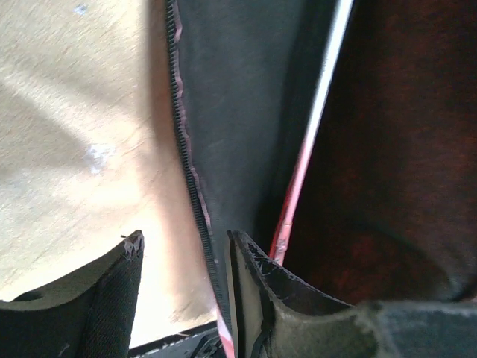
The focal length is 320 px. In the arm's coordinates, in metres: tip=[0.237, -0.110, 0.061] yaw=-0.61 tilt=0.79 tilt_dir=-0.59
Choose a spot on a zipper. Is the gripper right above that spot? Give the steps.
Zipper: at (172, 26)
Going straight down, the gripper lands at: (123, 175)
Gap right in the image ≈ 0.036 m
Gap up in the image ≈ 0.071 m
Image right, in the arm's axes = (cos(yaw), sin(yaw)) = (cos(-0.61), sin(-0.61)) = (0.820, -0.573)
Image up, in the arm's axes = (-sin(yaw), cos(yaw)) = (0.573, 0.820)
Move = gap right × image right + gap up × image up = 0.036 × (0.820, -0.573) + 0.071 × (0.573, 0.820) = (0.070, 0.038) m
Goal = tip + move = (0.237, -0.110) + (0.070, 0.038) = (0.307, -0.072) m
Distance to move = √(0.070² + 0.038²) = 0.080 m
Lined up (within 0.02 m)? 0.080 ≥ 0.02, so no
